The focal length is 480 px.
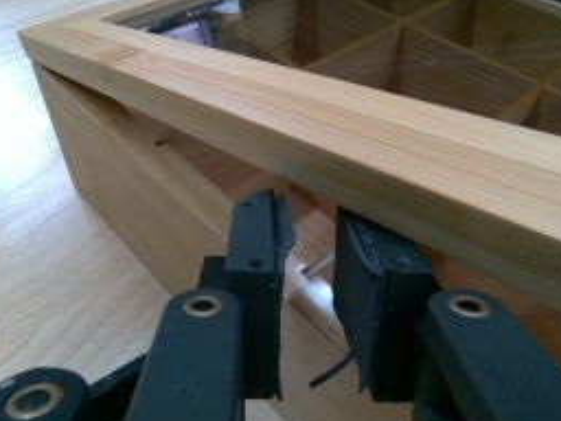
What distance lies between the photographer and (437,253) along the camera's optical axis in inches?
3.57

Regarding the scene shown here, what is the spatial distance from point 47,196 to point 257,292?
0.658 ft

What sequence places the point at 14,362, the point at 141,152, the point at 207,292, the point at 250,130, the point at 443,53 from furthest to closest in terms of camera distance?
the point at 443,53, the point at 14,362, the point at 141,152, the point at 250,130, the point at 207,292

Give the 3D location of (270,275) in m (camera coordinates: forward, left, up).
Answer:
(0.075, 0.002, -0.010)

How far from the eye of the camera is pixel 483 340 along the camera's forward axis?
0.064m

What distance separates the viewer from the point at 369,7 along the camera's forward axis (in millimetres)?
236

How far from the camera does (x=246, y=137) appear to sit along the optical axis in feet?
0.349

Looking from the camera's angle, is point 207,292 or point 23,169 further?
point 23,169

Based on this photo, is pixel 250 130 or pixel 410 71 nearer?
pixel 250 130

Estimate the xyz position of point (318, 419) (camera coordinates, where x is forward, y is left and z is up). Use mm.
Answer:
(141, -11, -62)

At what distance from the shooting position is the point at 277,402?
6.65 inches

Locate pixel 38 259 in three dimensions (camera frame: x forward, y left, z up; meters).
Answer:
(0.211, 0.110, -0.022)

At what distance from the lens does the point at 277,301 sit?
7.6cm

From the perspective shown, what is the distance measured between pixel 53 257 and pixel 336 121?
0.548 ft

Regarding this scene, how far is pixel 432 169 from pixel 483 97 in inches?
5.96

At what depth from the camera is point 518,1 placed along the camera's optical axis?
9.78 inches

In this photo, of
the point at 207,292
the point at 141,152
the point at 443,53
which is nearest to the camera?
the point at 207,292

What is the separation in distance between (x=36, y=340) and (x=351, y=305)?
0.152m

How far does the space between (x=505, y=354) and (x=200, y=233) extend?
3.58 inches

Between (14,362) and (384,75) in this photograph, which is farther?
(384,75)

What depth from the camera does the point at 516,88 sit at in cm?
20.2

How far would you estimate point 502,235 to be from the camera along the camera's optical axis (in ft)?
0.246

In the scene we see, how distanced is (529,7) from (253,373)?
251 millimetres
